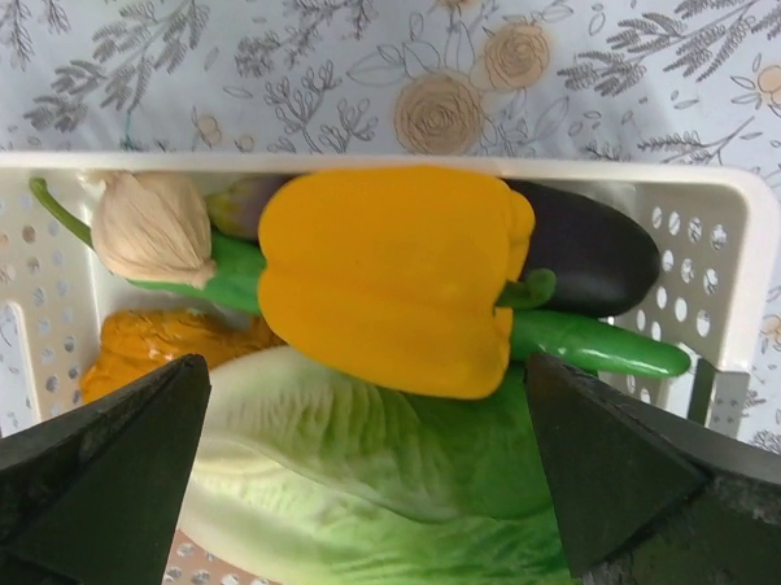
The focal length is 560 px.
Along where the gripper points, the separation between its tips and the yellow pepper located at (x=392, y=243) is 38 millimeters.
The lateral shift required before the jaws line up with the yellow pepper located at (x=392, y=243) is 8 millimeters right.
